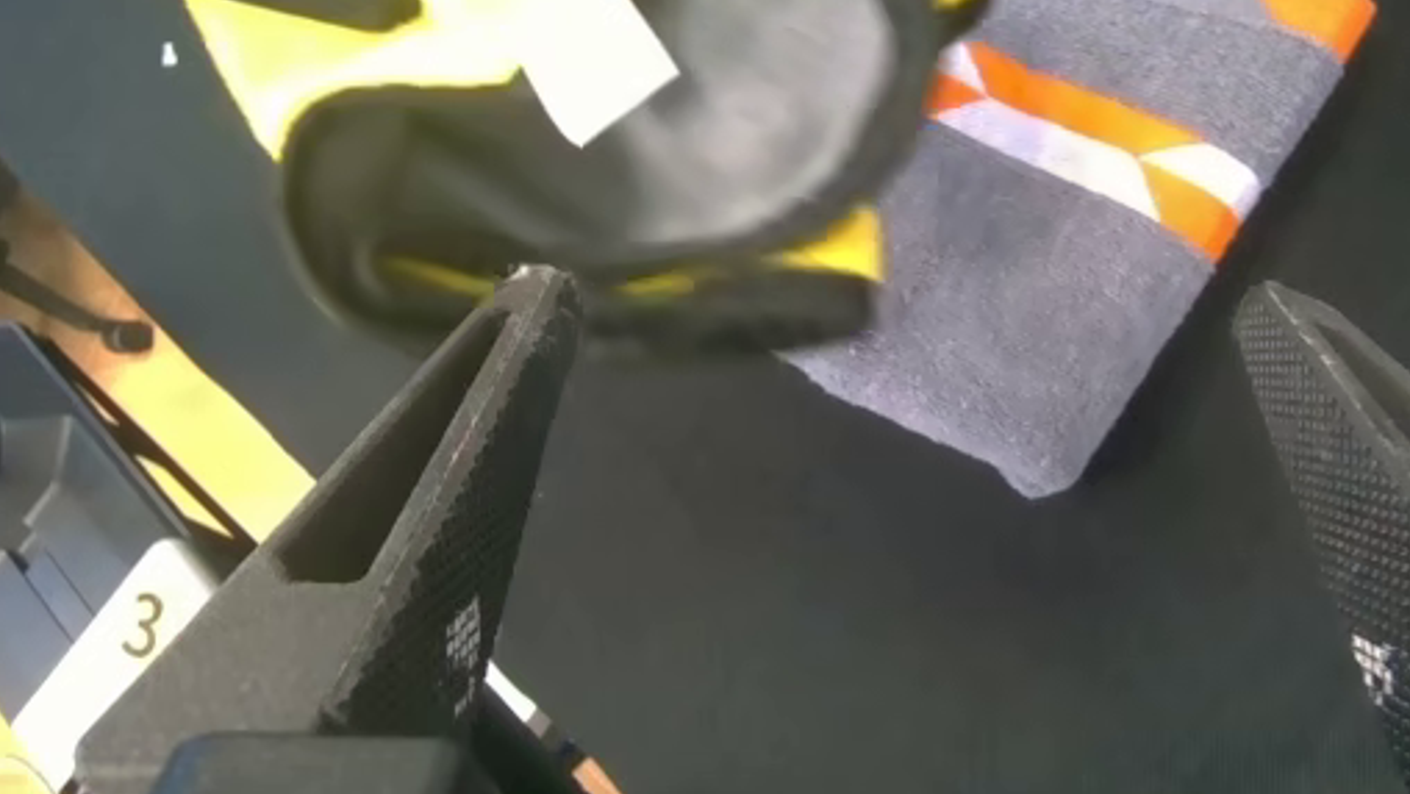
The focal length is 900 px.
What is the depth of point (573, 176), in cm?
17.4
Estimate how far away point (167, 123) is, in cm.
55.1
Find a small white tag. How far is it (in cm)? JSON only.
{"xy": [156, 603], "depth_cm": 49.7}
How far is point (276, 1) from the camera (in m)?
0.17
